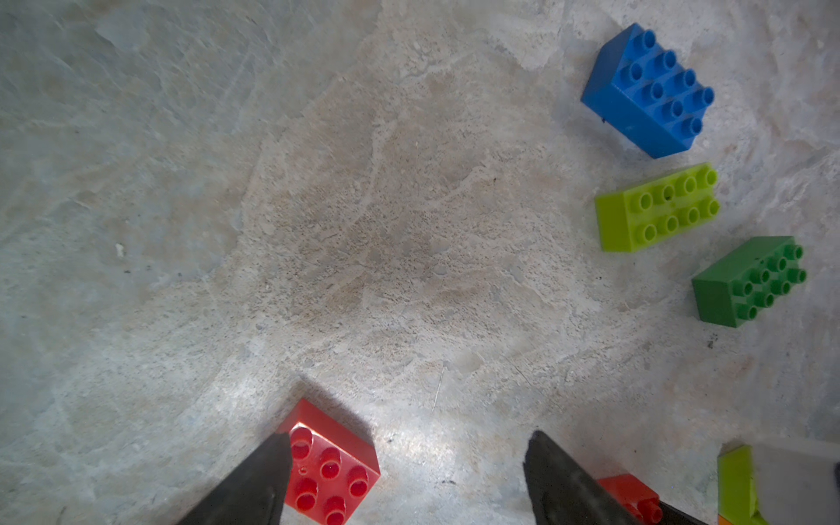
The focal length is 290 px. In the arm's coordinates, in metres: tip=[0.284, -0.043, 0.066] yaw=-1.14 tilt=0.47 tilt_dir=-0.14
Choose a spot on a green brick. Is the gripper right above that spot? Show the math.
Green brick: at (645, 214)
Spot straight below the gripper: (379, 373)
Gap right in the picture ≈ 0.140 m
Gap up in the picture ≈ 0.075 m
Picture right, in the arm's axes = (cos(yaw), sin(yaw)) = (cos(-1.14), sin(-1.14)) = (0.418, -0.909)
Picture up, in the arm's axes = (-sin(yaw), cos(yaw)) = (0.909, 0.418)
Move = gap right * picture right + gap up * picture up = 0.140 * (0.418, -0.909) + 0.075 * (0.909, 0.418) = (0.127, -0.096) m
Target = tip + move = (0.284, -0.043) + (0.127, -0.096) = (0.411, -0.139) m
Distance to move = sqrt(0.127^2 + (-0.096)^2) = 0.159 m
Lined up (within 0.02 m)? 0.159 >= 0.02, so no
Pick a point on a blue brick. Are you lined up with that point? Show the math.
Blue brick: at (649, 95)
Spot straight below the gripper: (379, 373)
Gap right in the picture ≈ 0.132 m
Gap up in the picture ≈ 0.130 m
Picture right, in the arm's axes = (cos(yaw), sin(yaw)) = (cos(-1.14), sin(-1.14)) = (0.418, -0.909)
Picture up, in the arm's axes = (-sin(yaw), cos(yaw)) = (0.909, 0.418)
Move = gap right * picture right + gap up * picture up = 0.132 * (0.418, -0.909) + 0.130 * (0.909, 0.418) = (0.173, -0.066) m
Target = tip + move = (0.284, -0.043) + (0.173, -0.066) = (0.457, -0.109) m
Distance to move = sqrt(0.173^2 + (-0.066)^2) = 0.185 m
Lined up (within 0.02 m)? 0.185 >= 0.02, so no
